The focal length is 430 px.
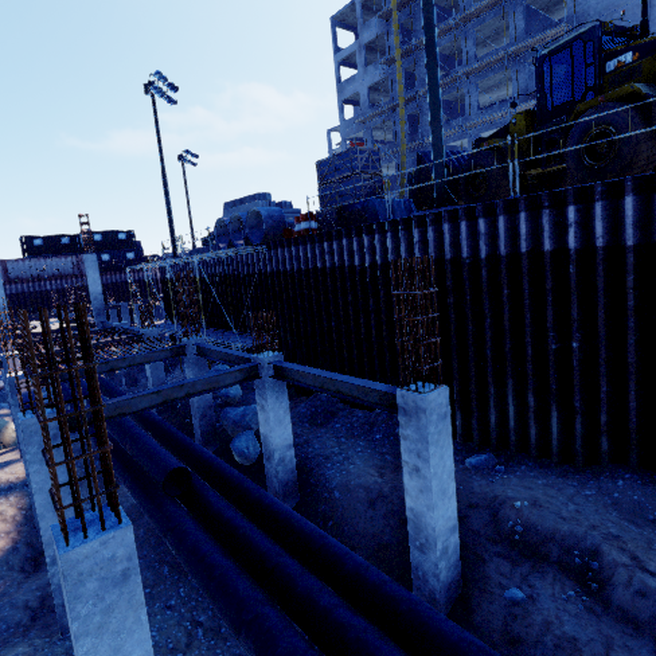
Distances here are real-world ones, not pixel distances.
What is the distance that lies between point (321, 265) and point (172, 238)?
50.2 ft

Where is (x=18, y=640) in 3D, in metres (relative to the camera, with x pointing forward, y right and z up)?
(8.97, -6.34, -6.36)

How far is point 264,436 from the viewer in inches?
448

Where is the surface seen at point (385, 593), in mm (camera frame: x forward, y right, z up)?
(6752, 856, -4026)

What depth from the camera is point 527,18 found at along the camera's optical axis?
31.4 meters

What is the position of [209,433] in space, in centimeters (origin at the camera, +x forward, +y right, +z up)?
(1532, -423, -370)

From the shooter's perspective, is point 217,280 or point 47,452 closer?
point 47,452

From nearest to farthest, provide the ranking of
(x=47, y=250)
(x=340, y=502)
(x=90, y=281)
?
(x=340, y=502), (x=90, y=281), (x=47, y=250)

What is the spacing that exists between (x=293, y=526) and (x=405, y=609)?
2.84m

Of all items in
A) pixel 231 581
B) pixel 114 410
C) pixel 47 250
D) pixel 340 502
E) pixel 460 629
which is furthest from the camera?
pixel 47 250

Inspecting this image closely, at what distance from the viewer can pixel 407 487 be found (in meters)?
7.53

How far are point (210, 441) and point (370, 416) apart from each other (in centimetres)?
576

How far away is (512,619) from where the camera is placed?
712cm

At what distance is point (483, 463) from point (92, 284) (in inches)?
963

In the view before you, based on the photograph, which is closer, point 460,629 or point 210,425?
point 460,629

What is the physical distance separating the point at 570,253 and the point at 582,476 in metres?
4.66

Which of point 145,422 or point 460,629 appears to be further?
point 145,422

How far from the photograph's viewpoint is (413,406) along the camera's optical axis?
708cm

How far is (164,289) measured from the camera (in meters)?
29.0

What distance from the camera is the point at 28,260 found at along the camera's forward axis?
150 ft

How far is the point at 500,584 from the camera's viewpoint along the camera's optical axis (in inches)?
302

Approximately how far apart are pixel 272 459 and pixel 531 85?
114 ft

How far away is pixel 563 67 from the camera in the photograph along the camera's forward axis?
112ft
